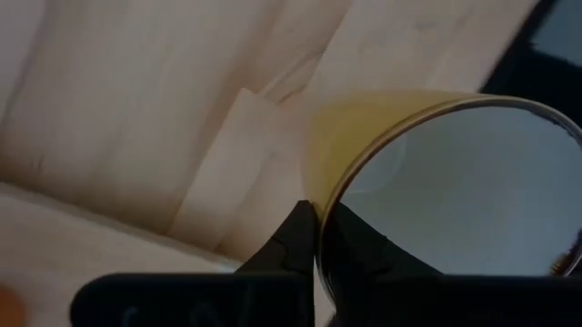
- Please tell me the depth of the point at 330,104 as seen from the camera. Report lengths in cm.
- Its depth is about 25.8 cm.
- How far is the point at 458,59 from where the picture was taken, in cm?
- That's 27.8 cm.
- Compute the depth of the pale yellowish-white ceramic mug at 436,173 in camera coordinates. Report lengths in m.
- Close to 0.134 m.
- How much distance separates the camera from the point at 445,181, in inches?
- 5.3 in, roughly.
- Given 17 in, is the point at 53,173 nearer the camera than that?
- Yep.
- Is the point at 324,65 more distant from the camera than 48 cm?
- Nope.
